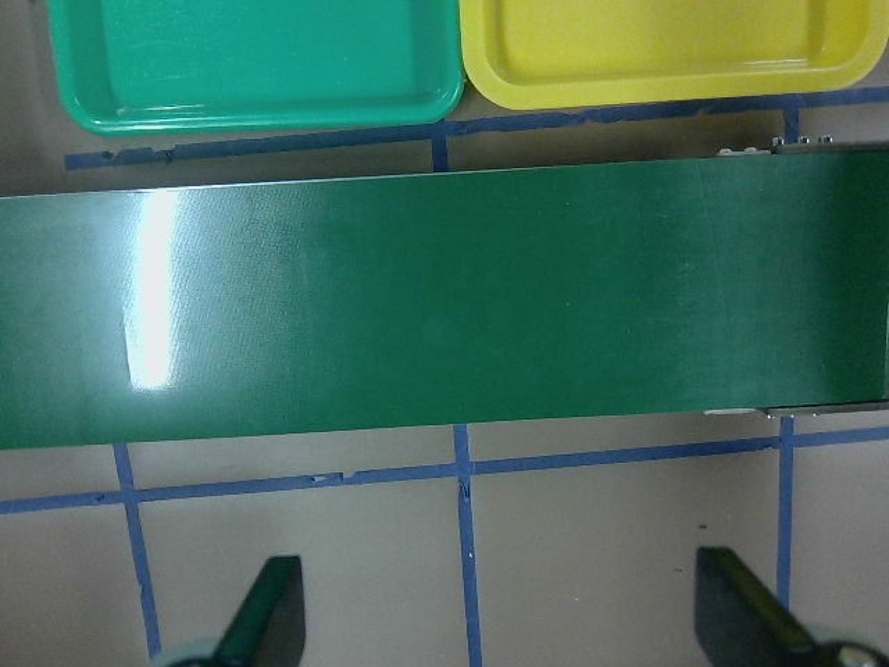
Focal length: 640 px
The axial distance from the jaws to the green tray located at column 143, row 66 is 27.6 cm.
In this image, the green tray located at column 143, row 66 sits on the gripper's left.
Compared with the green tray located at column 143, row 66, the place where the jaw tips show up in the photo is lower.
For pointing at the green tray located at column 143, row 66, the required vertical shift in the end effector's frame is up.
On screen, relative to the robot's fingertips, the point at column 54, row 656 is lower.
